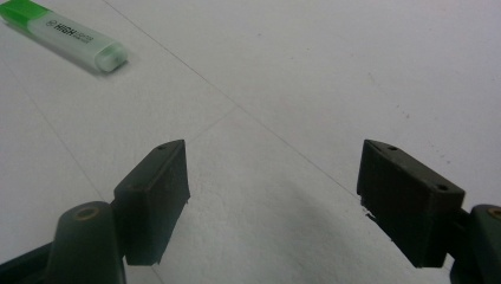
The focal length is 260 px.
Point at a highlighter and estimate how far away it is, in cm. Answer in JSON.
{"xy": [96, 50], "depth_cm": 16.9}
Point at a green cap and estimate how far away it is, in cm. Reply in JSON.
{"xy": [19, 13], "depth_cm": 19.3}
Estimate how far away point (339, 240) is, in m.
0.122
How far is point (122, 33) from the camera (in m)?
0.203
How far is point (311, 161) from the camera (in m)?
0.145
